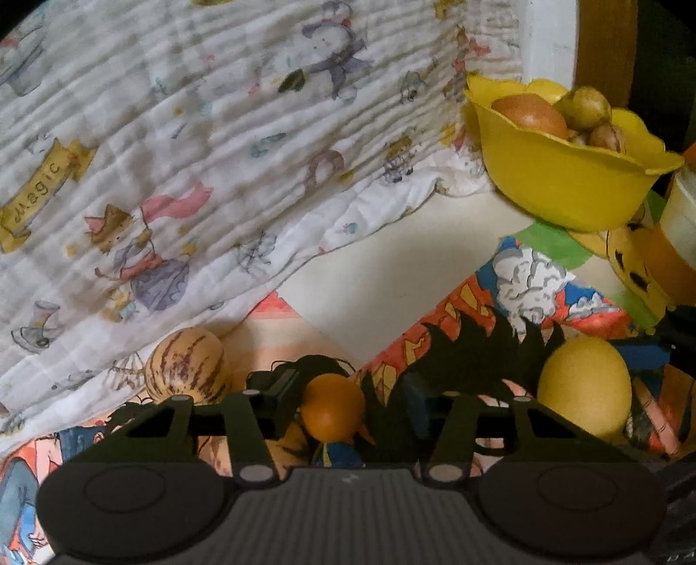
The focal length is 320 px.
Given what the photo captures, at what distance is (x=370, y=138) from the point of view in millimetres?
220

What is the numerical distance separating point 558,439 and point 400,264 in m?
0.186

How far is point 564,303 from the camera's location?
188mm

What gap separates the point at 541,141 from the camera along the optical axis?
174 mm

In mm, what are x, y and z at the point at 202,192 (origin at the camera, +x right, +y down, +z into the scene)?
(-84, -61, 159)

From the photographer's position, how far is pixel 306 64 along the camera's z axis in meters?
0.149

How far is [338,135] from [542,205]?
17.3 centimetres

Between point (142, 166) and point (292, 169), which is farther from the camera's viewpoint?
point (292, 169)

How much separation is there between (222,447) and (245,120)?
168mm

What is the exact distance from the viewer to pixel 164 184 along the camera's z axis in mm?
141

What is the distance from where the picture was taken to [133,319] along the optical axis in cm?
16.7

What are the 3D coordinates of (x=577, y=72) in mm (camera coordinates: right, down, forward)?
(285, -289, 250)

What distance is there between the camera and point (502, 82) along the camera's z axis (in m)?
0.267

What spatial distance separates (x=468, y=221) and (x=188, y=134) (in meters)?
0.226

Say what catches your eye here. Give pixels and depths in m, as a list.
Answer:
- small orange fruit (333, 413): 0.148 m

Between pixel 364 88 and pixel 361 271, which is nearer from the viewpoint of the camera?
pixel 364 88

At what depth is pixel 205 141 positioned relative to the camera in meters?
0.143

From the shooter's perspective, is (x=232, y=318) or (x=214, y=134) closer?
(x=214, y=134)
